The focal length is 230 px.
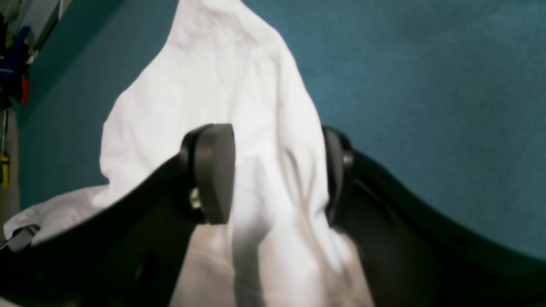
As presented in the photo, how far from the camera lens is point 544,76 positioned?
0.08 meters

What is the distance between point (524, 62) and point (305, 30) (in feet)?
0.32

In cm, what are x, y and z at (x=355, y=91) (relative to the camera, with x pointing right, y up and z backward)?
(4.2, 3.2, -11.9)

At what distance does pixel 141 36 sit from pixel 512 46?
274mm

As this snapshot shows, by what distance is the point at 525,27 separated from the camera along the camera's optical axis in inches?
3.39

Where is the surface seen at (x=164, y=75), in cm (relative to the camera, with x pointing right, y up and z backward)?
(-8.1, 5.8, -17.3)

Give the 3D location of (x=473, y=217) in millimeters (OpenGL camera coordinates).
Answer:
(78, -25, -91)

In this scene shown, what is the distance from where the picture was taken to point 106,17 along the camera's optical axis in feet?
0.88

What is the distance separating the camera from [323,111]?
12.8 cm

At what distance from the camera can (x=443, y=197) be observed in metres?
0.10

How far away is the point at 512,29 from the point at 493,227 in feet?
0.25

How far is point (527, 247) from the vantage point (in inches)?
3.22

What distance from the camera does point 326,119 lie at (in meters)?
0.13

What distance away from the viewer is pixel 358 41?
12.0cm

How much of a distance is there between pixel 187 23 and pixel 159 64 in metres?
0.04

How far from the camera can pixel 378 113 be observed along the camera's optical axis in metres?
0.11
